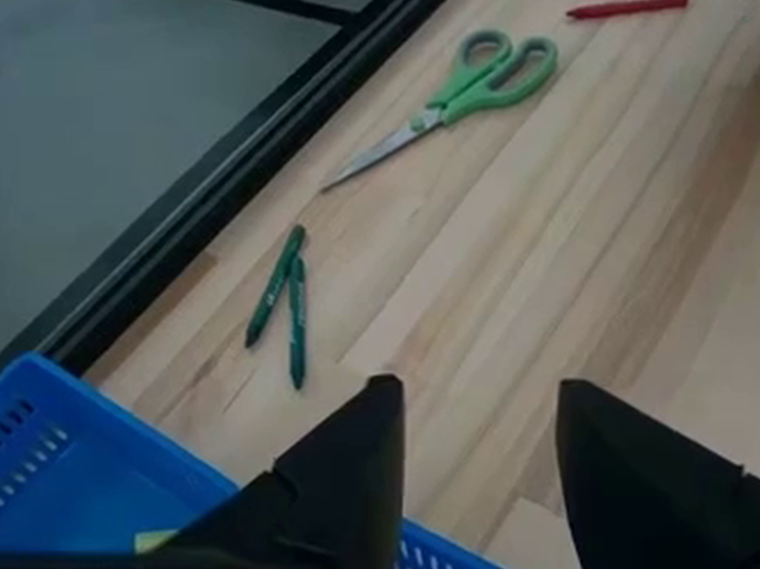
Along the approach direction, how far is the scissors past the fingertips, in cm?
42.3 cm

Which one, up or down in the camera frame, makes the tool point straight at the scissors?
up

